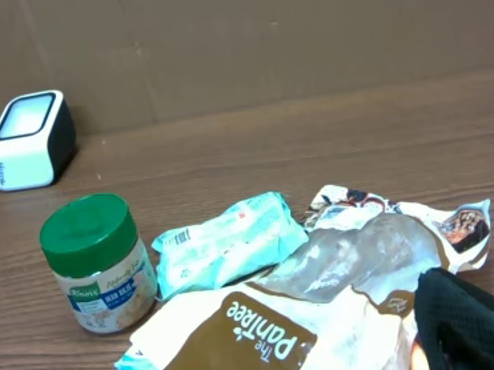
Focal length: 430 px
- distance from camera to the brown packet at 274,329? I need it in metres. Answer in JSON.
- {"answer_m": 0.234}
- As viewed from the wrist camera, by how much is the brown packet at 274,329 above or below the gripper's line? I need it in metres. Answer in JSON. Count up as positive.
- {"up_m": -0.125}
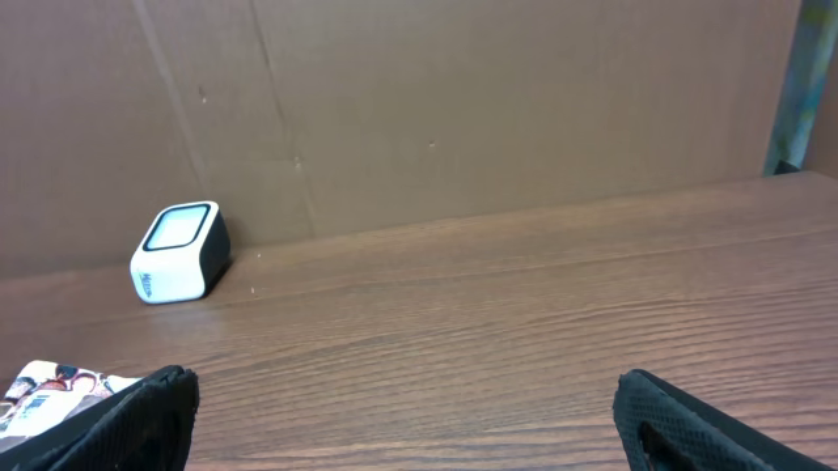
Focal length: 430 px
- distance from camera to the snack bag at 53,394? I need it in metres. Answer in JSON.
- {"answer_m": 0.337}
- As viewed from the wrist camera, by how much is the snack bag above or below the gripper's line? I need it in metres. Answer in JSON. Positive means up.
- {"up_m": -0.186}
